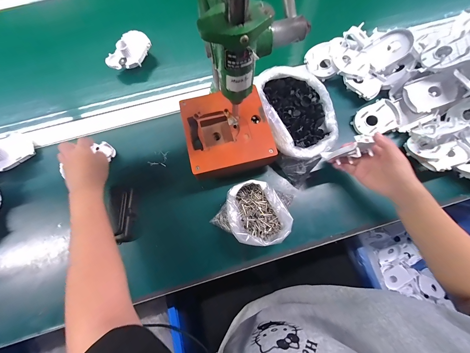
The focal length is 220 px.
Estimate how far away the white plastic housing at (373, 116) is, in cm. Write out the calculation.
Edges: (353, 117), (400, 117)
Actual size: about 9.9 cm
Size in the image = 400 - 353 = 47 px
Distance from the camera = focal length * actual size / size in the image = 220 * 9.9 / 47 = 46.3 cm
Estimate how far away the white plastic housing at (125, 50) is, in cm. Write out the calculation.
Edges: (143, 32), (117, 70)
Actual size: about 10.3 cm
Size in the image = sqrt((143 - 117)^2 + (70 - 32)^2) = 46 px
Distance from the camera = focal length * actual size / size in the image = 220 * 10.3 / 46 = 49.3 cm
